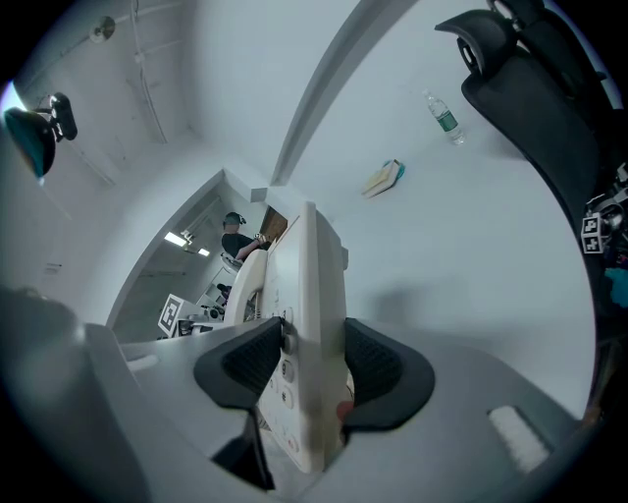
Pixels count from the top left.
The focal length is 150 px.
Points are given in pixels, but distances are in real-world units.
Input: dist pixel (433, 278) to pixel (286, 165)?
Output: 1.75 meters
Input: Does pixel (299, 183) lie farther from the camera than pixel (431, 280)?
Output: yes
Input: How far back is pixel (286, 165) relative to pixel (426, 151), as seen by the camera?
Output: 1.01 meters
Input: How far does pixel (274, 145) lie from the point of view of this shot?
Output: 1.23 meters
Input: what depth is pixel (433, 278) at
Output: 0.24 meters
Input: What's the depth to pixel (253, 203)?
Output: 2.70 meters
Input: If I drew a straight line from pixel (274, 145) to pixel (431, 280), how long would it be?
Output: 1.56 meters
